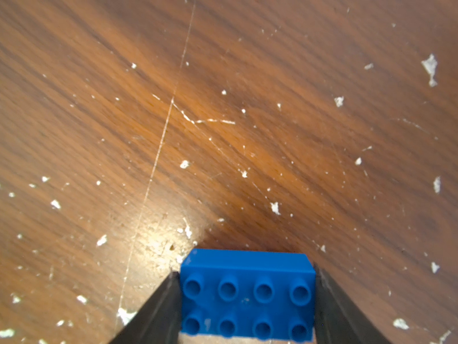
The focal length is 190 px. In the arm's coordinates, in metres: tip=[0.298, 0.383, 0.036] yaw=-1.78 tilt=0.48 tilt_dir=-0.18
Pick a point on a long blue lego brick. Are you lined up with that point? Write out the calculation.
Long blue lego brick: at (248, 291)
Going straight down, the gripper lands at: (242, 283)
Offset right in the image ≈ 0.003 m
Offset up in the image ≈ 0.000 m
Image right, in the arm's axes = (cos(yaw), sin(yaw)) = (cos(-1.78), sin(-1.78)) = (-0.208, -0.978)
Image up, in the arm's axes = (-sin(yaw), cos(yaw)) = (0.978, -0.208)
Move = offset right × image right + offset up × image up = 0.003 × (-0.208, -0.978) + 0.000 × (0.978, -0.208) = (-0.001, -0.003) m
Goal = tip + move = (0.298, 0.383) + (-0.001, -0.003) = (0.297, 0.380) m
Length of the move = √((-0.001)² + (-0.003)²) = 0.003 m
Lined up (within 0.02 m)? 0.003 < 0.02, so yes
